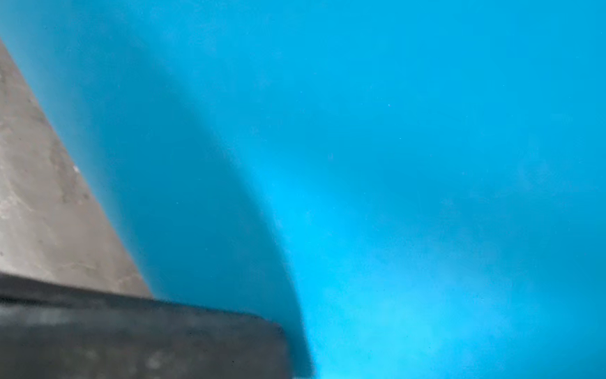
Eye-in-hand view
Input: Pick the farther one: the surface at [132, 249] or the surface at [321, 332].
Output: surface at [132, 249]
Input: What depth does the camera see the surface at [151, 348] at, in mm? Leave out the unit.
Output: 59
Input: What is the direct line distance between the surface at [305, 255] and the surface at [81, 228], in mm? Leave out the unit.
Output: 66
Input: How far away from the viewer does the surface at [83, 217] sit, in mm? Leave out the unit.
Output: 108
